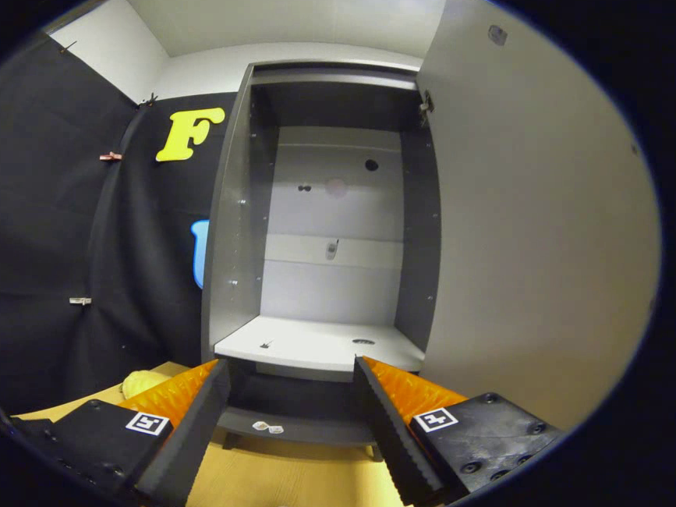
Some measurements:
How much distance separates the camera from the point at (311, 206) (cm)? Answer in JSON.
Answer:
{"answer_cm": 63.1}
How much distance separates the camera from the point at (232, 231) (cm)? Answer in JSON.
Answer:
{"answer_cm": 39.2}
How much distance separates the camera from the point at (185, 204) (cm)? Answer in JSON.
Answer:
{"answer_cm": 73.8}
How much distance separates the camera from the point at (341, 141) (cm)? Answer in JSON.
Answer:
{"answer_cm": 64.8}
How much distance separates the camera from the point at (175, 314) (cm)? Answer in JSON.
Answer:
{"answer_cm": 70.8}
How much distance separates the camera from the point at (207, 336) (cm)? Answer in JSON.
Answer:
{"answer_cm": 32.4}
